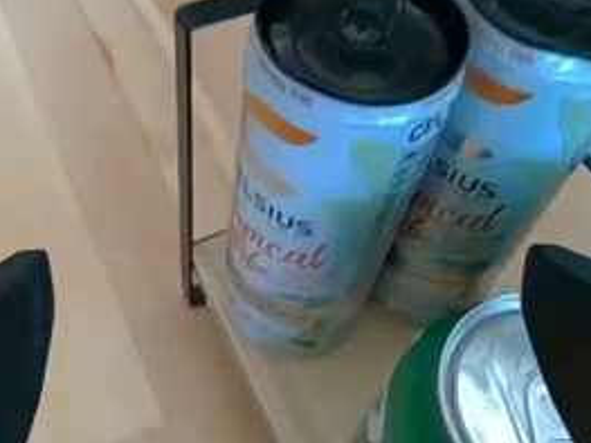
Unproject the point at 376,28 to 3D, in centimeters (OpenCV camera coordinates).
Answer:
(2.0, -4.9, 18.6)

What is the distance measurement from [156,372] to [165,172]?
113mm

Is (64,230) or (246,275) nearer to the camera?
(246,275)

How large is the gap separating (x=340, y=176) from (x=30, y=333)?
0.112 m

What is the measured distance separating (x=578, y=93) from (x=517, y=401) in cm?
8.0

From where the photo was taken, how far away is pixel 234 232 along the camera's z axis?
0.828 ft

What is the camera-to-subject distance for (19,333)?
93mm

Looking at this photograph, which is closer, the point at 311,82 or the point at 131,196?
the point at 311,82

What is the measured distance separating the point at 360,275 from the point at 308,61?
0.306 ft

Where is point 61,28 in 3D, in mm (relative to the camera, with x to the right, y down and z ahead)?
(-148, -122, 446)

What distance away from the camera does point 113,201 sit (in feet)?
1.249

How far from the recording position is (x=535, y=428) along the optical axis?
0.559 feet

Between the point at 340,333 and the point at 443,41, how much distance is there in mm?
136

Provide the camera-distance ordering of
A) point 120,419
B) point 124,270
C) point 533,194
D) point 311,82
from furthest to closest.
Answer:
point 124,270 > point 120,419 > point 533,194 > point 311,82

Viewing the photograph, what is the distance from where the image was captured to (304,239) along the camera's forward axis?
0.222 m

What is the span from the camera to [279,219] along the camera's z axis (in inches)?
8.58

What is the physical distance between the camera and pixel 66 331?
33.8 centimetres

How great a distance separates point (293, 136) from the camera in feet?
0.611

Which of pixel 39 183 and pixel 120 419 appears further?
pixel 39 183

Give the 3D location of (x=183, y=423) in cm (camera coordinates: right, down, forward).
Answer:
(-5.0, 8.8, 32.4)

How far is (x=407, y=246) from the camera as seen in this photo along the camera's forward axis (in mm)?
272

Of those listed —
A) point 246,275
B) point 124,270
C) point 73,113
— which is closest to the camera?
point 246,275

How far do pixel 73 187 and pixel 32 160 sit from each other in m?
0.030
